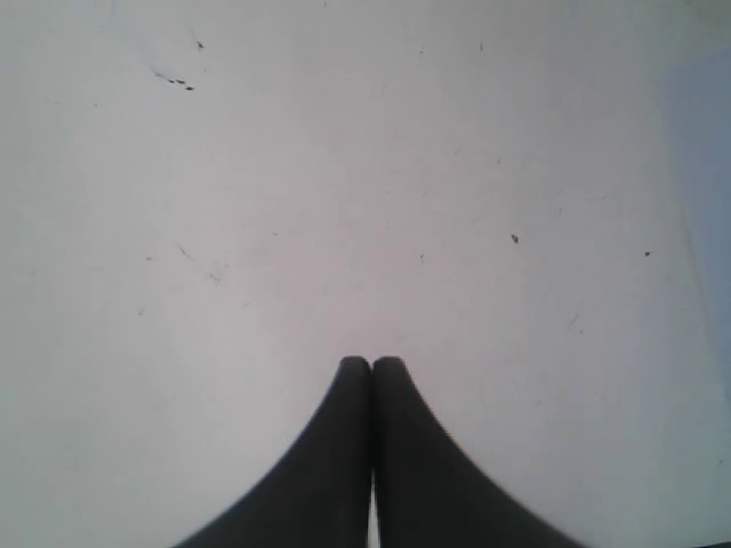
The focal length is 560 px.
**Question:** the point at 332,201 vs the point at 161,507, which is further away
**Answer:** point at 161,507

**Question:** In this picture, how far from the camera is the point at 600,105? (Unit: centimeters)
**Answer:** 22.2

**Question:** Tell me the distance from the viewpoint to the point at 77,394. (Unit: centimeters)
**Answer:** 26.4

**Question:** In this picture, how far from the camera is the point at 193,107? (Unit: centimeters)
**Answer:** 21.8

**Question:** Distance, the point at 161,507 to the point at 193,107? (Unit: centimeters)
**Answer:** 20.2

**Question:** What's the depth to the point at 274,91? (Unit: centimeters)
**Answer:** 21.6

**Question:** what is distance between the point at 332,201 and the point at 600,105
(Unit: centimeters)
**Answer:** 11.2

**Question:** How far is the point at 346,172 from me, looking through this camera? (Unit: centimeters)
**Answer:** 22.9

